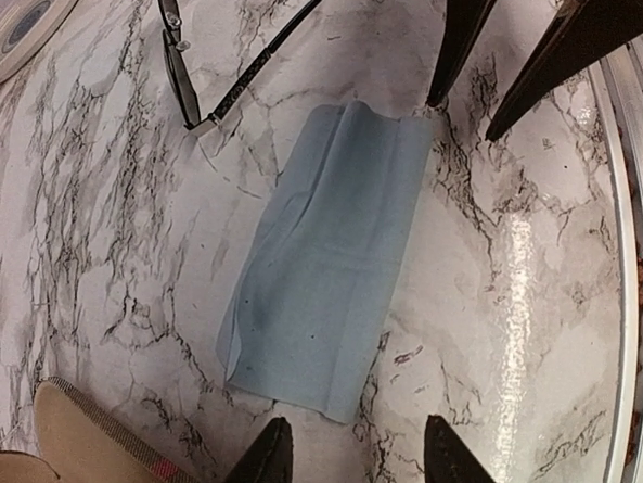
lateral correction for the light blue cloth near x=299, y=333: Left by 2.3 centimetres
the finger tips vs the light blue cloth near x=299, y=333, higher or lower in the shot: Lower
